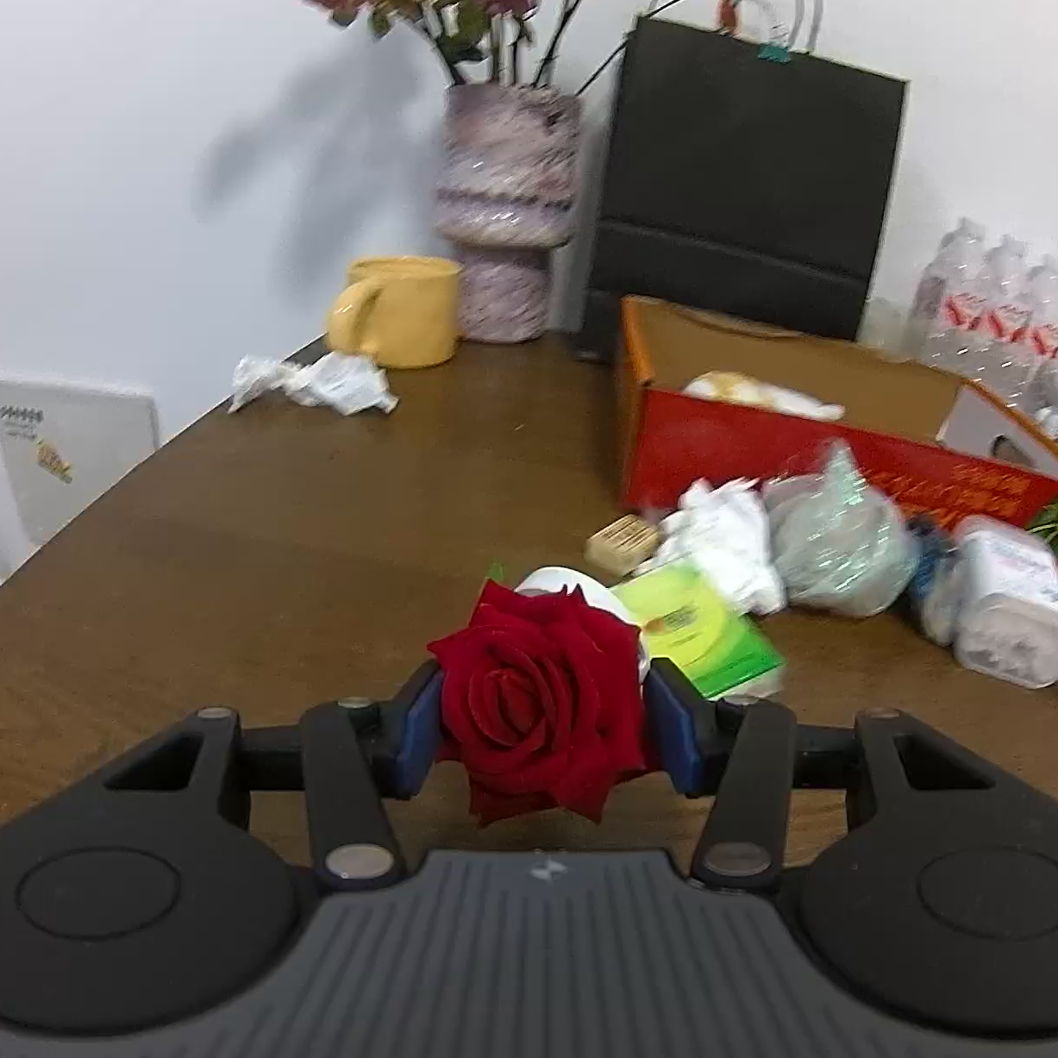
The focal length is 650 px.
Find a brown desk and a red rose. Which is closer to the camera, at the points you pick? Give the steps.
Brown desk: at (253, 559), depth ≈ 26.8 cm
Red rose: at (541, 705), depth ≈ 12.2 cm
Depths: 12.2 < 26.8
Closer: red rose
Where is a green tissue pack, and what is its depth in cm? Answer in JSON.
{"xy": [697, 628], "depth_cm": 22.3}
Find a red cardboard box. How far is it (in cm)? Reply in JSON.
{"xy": [755, 443], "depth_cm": 31.0}
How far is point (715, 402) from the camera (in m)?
0.300
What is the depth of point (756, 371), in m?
0.518
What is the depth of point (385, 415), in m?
0.417
